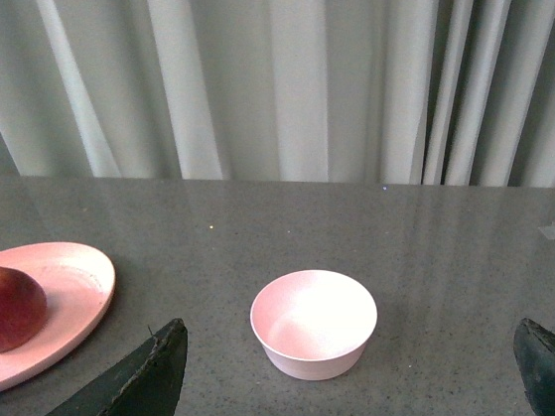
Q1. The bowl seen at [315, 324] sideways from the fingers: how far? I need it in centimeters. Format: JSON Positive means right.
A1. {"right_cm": -1.2}

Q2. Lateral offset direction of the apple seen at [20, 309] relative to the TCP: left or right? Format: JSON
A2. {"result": "left"}

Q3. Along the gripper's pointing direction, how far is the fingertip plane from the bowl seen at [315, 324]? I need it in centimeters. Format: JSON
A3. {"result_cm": 25.3}

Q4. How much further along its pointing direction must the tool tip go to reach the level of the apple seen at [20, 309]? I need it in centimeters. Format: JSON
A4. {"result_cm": 22.7}

